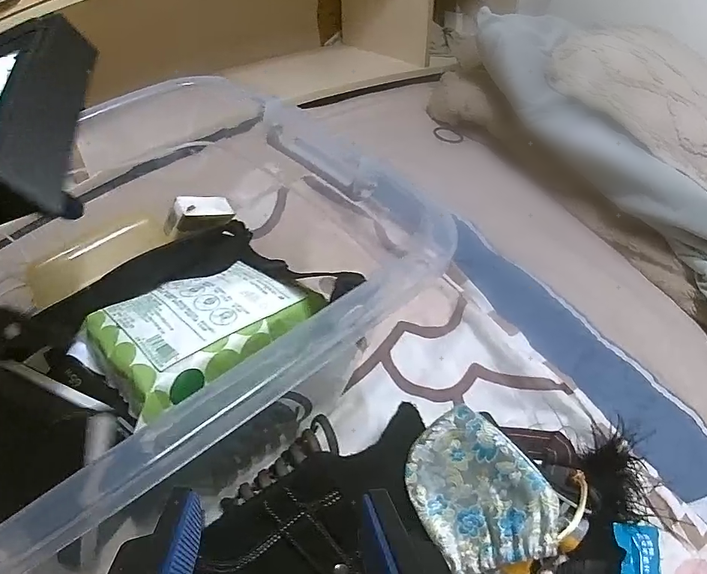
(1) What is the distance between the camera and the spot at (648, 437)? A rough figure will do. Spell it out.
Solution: Two hundred seventy-three millimetres
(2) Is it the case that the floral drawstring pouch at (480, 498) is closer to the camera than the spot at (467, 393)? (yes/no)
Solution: Yes
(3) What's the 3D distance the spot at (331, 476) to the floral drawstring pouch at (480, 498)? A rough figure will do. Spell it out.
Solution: Eighty-six millimetres
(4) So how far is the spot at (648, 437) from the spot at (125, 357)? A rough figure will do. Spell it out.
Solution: Three hundred forty-five millimetres
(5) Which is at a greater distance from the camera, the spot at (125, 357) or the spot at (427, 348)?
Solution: The spot at (427, 348)
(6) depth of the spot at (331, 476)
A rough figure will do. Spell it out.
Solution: Two hundred forty-eight millimetres
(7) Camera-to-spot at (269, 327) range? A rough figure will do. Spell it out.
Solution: Two hundred fifty-three millimetres
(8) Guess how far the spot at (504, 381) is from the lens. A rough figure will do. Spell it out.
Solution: Three hundred thirteen millimetres
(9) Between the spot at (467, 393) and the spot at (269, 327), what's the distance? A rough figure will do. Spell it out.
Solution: One hundred forty-six millimetres
